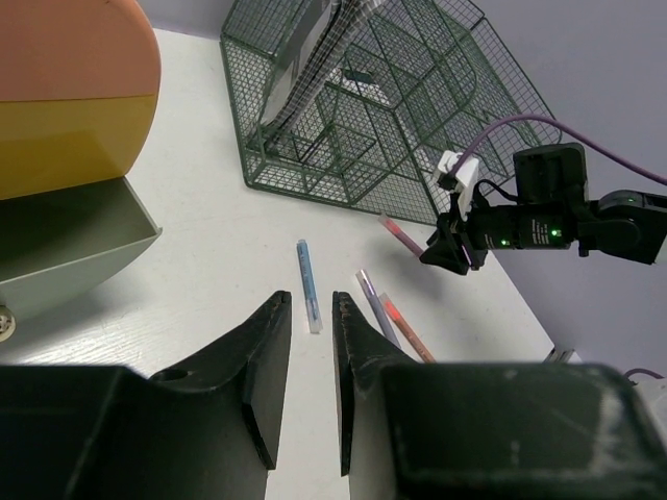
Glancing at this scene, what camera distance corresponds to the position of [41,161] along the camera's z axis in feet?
0.786

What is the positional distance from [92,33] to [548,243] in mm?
469

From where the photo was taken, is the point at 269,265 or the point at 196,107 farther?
the point at 196,107

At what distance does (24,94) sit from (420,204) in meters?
0.637

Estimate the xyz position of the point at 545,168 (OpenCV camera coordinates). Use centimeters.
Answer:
(24.0, -9.4, 44.3)

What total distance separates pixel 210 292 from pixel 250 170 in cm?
19.0

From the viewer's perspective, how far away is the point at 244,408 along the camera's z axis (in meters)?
0.083

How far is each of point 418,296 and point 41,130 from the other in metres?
0.502

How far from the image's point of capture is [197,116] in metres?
0.525

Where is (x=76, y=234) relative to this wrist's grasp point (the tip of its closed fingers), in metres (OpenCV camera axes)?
(-0.188, -0.032, 0.166)

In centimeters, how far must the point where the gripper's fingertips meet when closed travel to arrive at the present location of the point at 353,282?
39.3

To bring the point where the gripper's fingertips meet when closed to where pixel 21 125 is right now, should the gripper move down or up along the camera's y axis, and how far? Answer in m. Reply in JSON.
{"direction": "up", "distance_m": 0.083}

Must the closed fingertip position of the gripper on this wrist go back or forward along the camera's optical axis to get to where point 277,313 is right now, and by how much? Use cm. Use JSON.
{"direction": "back", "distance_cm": 2.6}

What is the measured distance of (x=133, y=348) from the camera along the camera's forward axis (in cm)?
34.1

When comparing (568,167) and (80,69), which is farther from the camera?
(568,167)

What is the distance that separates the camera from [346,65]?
86.2 cm

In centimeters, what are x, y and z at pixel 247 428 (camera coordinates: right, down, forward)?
(-1.7, 3.7, 8.7)

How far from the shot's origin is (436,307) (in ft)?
2.029

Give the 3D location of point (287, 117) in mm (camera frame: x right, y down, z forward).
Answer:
(-48, -172, 513)

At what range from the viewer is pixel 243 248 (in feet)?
1.514

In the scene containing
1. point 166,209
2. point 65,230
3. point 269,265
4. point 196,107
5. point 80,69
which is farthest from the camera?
point 196,107

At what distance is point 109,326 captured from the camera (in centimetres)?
33.8

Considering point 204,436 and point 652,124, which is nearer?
point 204,436

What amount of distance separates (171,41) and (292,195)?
0.919ft

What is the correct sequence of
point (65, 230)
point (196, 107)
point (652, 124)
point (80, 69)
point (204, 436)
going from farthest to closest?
point (652, 124) → point (196, 107) → point (65, 230) → point (80, 69) → point (204, 436)

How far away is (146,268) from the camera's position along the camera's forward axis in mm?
382

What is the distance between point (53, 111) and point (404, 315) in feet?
1.521
